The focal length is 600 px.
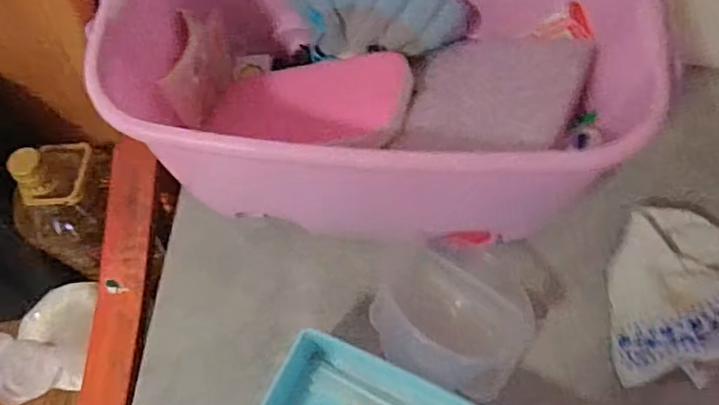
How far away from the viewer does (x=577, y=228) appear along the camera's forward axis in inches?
29.44

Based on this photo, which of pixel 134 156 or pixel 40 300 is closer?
pixel 134 156

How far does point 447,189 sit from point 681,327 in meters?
0.296

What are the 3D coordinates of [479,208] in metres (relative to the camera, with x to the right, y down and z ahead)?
(0.146, 0.006, 0.733)

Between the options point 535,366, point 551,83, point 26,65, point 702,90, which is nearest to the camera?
point 551,83

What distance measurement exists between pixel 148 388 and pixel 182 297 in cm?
10.8

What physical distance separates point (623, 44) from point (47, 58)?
895 millimetres

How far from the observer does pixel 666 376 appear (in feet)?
2.278

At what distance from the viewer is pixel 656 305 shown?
68.0cm

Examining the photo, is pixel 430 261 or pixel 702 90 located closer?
pixel 430 261

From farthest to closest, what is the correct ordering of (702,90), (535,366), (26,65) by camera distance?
(26,65) → (702,90) → (535,366)

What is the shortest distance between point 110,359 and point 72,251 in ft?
0.635

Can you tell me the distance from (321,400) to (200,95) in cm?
38.6

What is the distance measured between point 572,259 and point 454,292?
0.157 m

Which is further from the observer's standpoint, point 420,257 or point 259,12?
point 259,12

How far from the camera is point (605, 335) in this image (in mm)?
738

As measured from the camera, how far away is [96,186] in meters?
0.854

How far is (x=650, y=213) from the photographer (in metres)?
0.733

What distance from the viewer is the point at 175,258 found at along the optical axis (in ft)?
2.510

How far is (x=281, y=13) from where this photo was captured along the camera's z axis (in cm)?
83.1

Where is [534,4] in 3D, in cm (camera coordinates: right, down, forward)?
(23.4, -26.6, 78.4)

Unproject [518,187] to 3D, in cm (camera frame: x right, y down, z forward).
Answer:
(19.1, -2.0, 72.6)

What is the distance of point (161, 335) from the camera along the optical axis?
0.741 metres
